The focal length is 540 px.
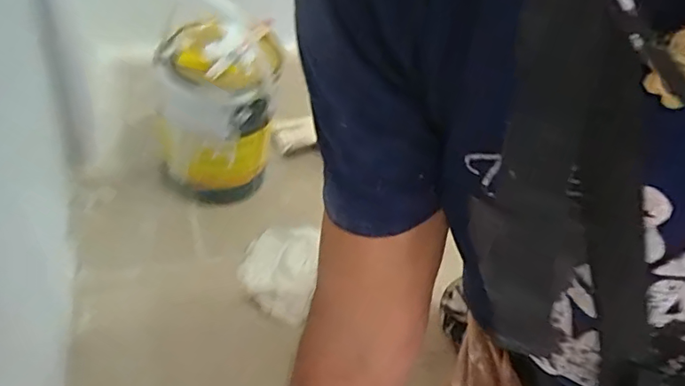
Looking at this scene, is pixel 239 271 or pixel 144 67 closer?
pixel 239 271

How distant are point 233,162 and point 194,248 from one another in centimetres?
13.6

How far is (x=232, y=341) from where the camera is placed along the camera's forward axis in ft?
2.161

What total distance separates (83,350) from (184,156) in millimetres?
282

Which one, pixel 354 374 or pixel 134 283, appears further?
pixel 134 283

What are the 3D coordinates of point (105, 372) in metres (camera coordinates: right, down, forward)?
(-0.259, 0.195, 0.571)

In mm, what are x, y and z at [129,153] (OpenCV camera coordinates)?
(-326, -59, 803)

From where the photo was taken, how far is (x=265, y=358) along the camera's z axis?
2.180 feet

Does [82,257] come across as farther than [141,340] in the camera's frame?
Yes

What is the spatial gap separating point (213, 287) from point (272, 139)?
0.276 meters

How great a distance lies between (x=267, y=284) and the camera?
718 mm

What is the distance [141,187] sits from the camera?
2.627 ft

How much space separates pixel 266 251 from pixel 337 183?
48.3 cm

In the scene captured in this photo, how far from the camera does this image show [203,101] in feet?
2.111

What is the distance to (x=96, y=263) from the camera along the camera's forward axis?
0.697m

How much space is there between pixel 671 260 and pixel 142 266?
2.092 feet

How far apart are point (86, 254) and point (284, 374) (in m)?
0.305

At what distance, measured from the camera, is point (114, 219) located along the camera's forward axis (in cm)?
75.7

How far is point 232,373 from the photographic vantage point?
641mm

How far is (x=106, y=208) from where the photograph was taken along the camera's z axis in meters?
0.761

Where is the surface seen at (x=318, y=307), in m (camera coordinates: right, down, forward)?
(-0.016, 0.074, 0.346)

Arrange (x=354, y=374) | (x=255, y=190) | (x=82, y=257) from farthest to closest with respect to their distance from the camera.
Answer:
1. (x=255, y=190)
2. (x=82, y=257)
3. (x=354, y=374)

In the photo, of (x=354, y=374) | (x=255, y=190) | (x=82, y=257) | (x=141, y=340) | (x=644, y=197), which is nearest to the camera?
(x=644, y=197)
